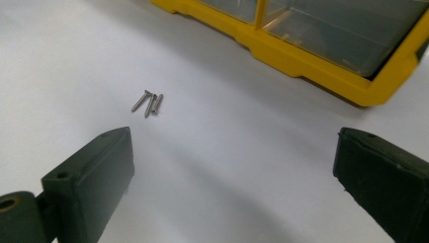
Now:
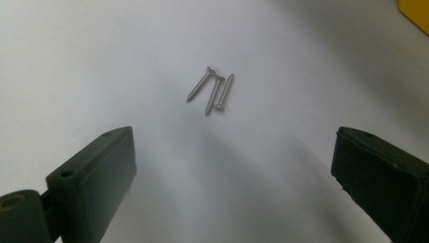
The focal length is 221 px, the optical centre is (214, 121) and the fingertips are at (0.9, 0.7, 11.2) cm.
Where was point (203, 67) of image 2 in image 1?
[142, 90]
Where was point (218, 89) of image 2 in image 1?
[153, 102]
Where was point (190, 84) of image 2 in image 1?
[133, 102]
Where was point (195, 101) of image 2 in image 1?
[137, 111]
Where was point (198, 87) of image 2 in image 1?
[139, 103]
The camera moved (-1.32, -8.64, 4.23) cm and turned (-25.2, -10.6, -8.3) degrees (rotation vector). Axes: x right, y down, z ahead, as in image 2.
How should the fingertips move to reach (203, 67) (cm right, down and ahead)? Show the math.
Match in image 1: (142, 90)
Lens distortion: small
Without the rotation = (142, 90) rotated by (25.2, 10.6, 8.3) degrees = (190, -29)
Parallax in y = -29 − 67 = -96 px
Pixels from centre = -29 − 121 = -150 px
Depth = (focal length × move down − pixels from centre × move ahead) / parallax = (221 × (-8.64) − (-150) × 4.23) / (-96) = (-1909.44 − (-634.5)) / (-96) = -1274.94 / (-96) = 13.3 cm
Right of the camera = (x − centre x) × depth / focal length = (203 − 214) × 13.3 / 221 = -0.7 cm
Down from the camera = (y − centre y) × depth / focal length = (67 − 121) × 13.3 / 221 = -3.2 cm
From the fingertips = (right, down, depth) − fingertips = (-0.7, -3.2, 13.3) − (0.9, 0.7, 11.2) = (-1.6, -3.9, 2.1) cm
Between the fingers? no
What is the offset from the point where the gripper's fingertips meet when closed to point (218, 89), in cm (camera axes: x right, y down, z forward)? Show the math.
Match in image 1: (153, 102)
Lens distortion: small
Without the rotation = (153, 102) rotated by (25.2, 10.6, 8.3) degrees = (201, -12)
Parallax in y = -12 − 89 = -101 px
Pixels from centre = -12 − 121 = -133 px
Depth = (focal length × move down − pixels from centre × move ahead) / parallax = (221 × (-8.64) − (-133) × 4.23) / (-101) = (-1909.44 − (-562.59)) / (-101) = -1346.85 / (-101) = 13.3 cm
Right of the camera = (x − centre x) × depth / focal length = (218 − 214) × 13.3 / 221 = 0.2 cm
Down from the camera = (y − centre y) × depth / focal length = (89 − 121) × 13.3 / 221 = -1.9 cm
From the fingertips = (right, down, depth) − fingertips = (0.2, -1.9, 13.3) − (0.9, 0.7, 11.2) = (-0.7, -2.6, 2.1) cm
Between the fingers? no
